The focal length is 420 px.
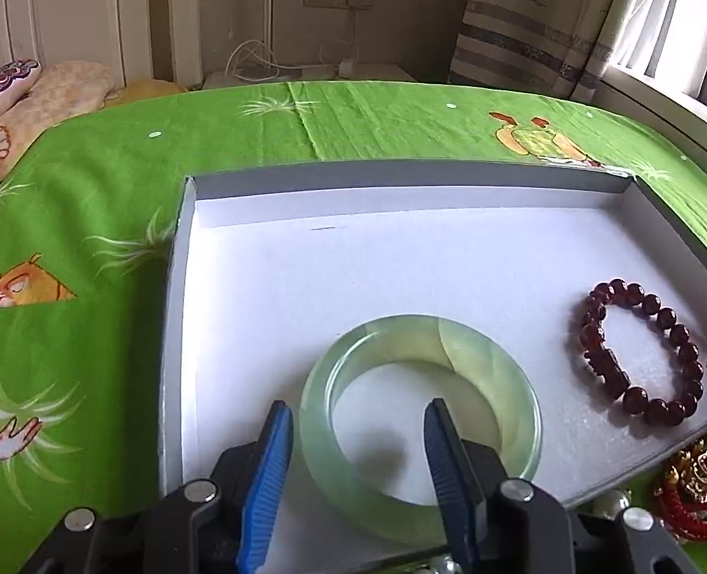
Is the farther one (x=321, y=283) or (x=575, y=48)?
(x=575, y=48)

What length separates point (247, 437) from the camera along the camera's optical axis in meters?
0.13

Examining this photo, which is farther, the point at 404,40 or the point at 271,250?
the point at 404,40

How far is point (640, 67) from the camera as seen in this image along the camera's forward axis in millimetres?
626

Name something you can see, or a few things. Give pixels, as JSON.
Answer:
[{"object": "green bangle", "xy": [418, 423]}]

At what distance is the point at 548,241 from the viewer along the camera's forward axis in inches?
8.63

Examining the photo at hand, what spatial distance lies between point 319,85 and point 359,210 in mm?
242

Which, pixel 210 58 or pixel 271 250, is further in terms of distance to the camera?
pixel 210 58

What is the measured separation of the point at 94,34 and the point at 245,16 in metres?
0.39

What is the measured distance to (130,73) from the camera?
2.767 feet

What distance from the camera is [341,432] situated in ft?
0.43

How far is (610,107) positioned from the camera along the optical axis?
1.925 ft

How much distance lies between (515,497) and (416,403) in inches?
2.76

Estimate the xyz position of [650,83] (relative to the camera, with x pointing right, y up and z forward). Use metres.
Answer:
(0.522, 0.374, 0.534)

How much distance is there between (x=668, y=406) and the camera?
137mm

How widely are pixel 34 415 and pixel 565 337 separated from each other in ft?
0.75

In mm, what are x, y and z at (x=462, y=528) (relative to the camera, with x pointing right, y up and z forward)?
(22, -48, 71)

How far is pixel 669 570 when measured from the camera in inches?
1.78
